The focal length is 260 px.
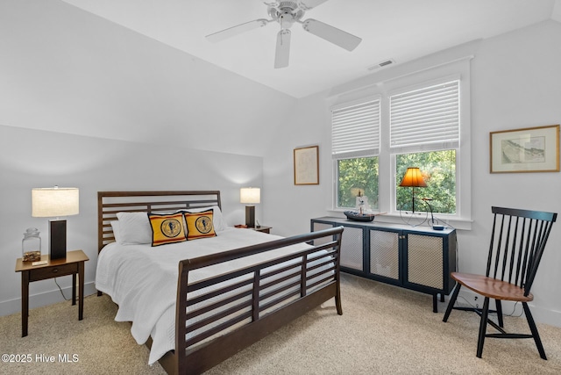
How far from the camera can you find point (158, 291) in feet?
5.98

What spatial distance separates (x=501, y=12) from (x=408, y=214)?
85.8 inches

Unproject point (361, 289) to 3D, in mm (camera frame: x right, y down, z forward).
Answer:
(1020, 1280, 3262)

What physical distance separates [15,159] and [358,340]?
3771 millimetres

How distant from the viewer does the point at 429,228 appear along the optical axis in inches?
114

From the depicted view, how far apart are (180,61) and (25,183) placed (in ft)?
6.88

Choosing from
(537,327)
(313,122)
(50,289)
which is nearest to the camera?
(537,327)

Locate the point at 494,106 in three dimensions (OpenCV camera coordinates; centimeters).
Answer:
(224, -84, 271)

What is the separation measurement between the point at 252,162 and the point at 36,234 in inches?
127

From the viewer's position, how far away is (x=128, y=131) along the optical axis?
3.38 metres

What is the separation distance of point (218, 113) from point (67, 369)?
322 centimetres

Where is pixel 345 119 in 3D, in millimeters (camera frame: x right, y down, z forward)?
(995, -1028, 3947)

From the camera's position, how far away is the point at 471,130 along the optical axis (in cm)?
285

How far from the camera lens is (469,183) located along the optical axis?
9.36 ft

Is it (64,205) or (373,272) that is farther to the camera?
(373,272)

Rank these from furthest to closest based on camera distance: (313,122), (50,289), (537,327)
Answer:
(313,122) → (50,289) → (537,327)

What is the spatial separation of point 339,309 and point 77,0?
3573mm

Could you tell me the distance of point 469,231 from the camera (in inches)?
113

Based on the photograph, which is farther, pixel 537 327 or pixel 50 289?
pixel 50 289

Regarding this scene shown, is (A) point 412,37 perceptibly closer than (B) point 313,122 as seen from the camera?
Yes

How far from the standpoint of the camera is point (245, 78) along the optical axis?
3.64 meters

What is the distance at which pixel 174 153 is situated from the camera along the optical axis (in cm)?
393

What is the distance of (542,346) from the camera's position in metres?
1.95
